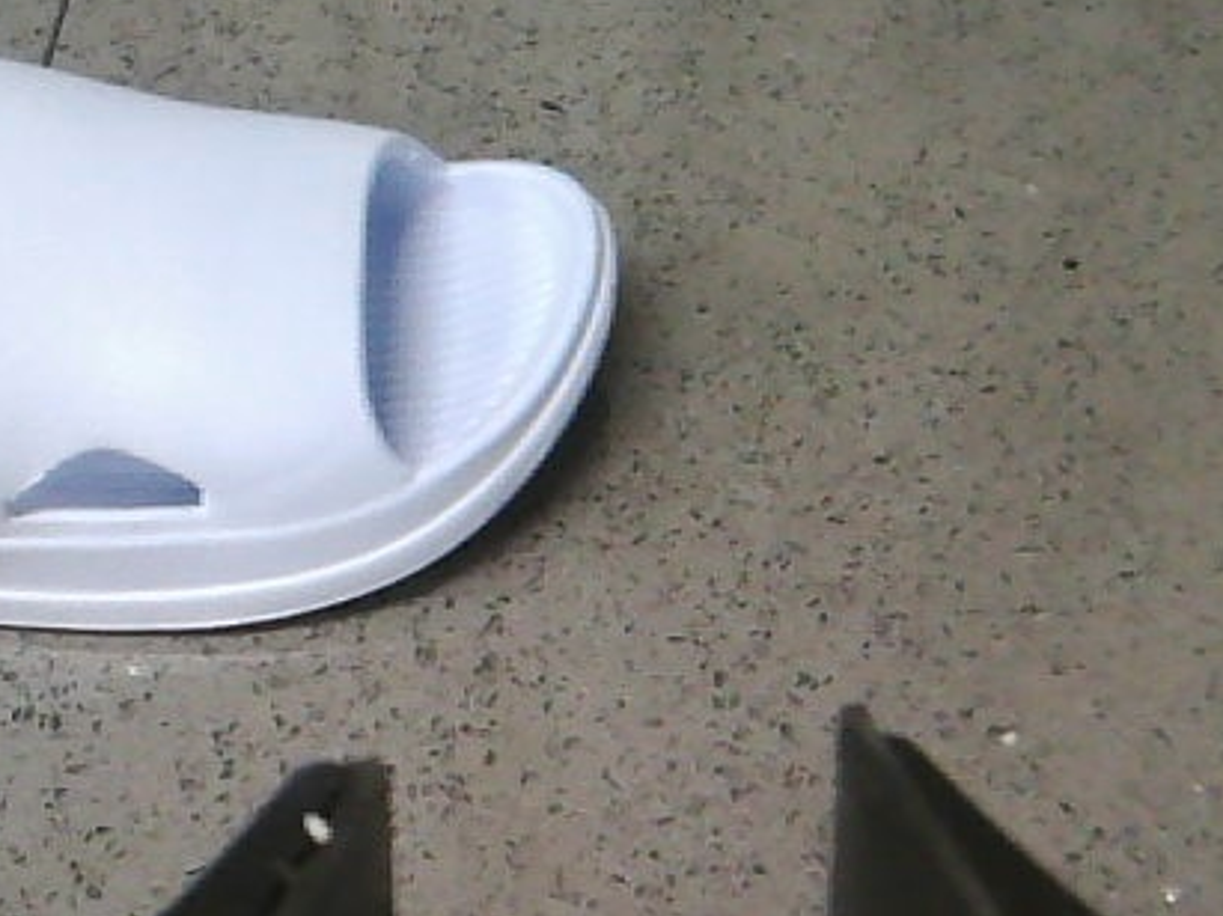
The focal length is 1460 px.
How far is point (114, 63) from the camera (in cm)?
36.4
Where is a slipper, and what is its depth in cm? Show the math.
Pixel: (114, 358)
Endpoints: (92, 624), (136, 94)
Size in the image = √((136 − 92)² + (624 − 94)²) = 532 px
Actual size ≈ 9.8 cm
Distance from the camera = focal length × actual size ÷ size in the image = 1460 × 9.8 ÷ 532 = 26.9 cm
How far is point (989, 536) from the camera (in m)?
0.279
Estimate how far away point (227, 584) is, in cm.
25.6
